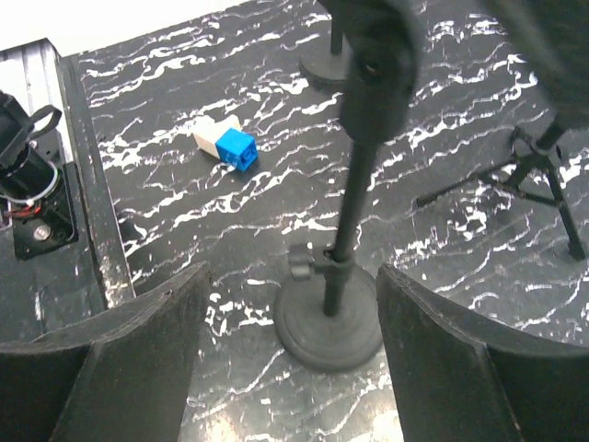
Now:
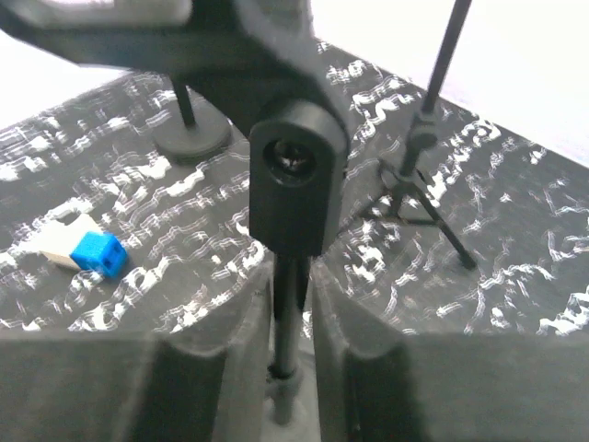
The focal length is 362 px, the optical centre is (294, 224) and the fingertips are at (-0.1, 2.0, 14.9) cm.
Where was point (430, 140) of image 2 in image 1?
[579, 122]
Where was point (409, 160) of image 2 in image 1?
[550, 135]
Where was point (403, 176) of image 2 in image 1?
[539, 148]
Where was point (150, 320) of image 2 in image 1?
[267, 217]
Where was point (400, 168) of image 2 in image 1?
[538, 140]
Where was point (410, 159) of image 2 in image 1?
[552, 134]
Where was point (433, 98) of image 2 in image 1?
out of view
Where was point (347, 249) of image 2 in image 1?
[454, 205]
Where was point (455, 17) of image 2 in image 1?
out of view
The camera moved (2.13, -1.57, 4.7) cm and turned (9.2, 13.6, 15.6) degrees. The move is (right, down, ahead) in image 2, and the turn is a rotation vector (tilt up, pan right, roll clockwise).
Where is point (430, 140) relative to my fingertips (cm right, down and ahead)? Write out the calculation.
Match in image 1: (579, 122)
Lens distortion: small
With the camera's turn undone = (579, 122) rotated by (-9.2, -13.6, -15.6) degrees = (430, 141)
Disparity in y = 141 − 140 = 1 px, too small to triangulate
Depth ≈ 28.9 cm
Right of the camera = (x − centre x) × depth ÷ focal length = (430 − 294) × 28.9 ÷ 362 = 10.9 cm
Down from the camera = (y − centre y) × depth ÷ focal length = (140 − 224) × 28.9 ÷ 362 = -6.7 cm
Offset = (right, down, depth) − fingertips = (10.9, -6.7, 28.9) − (-0.1, 2.0, 14.9) = (11.0, -8.7, 14.0) cm
Between the fingers? no
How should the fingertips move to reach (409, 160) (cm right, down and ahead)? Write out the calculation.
Match in image 1: (550, 135)
Lens distortion: small
With the camera's turn undone = (550, 135) rotated by (-9.2, -13.6, -15.6) degrees = (412, 156)
Disparity in y = 156 − 160 = -4 px, too small to triangulate
Depth ≈ 33.5 cm
Right of the camera = (x − centre x) × depth ÷ focal length = (409 − 294) × 33.5 ÷ 362 = 10.6 cm
Down from the camera = (y − centre y) × depth ÷ focal length = (160 − 224) × 33.5 ÷ 362 = -5.9 cm
Offset = (right, down, depth) − fingertips = (10.6, -5.9, 33.5) − (-0.1, 2.0, 14.9) = (10.7, -7.9, 18.6) cm
Between the fingers? no
